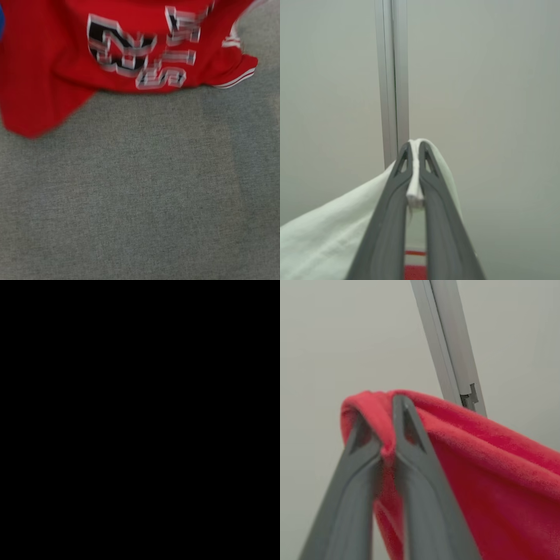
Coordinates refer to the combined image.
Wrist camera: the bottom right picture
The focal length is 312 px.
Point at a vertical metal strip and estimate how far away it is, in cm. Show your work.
Position in the image: (434, 304)
Edges: (414, 295), (457, 283)
Span in pixels = √((457 - 414)² + (295 - 283)²) = 45 px
Actual span ≈ 6.6 cm
Depth = focal length · actual span / span in pixels = 312 · 6.6 / 45 = 45.8 cm
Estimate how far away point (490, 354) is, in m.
0.476
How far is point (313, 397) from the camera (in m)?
0.418
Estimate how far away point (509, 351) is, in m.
0.482
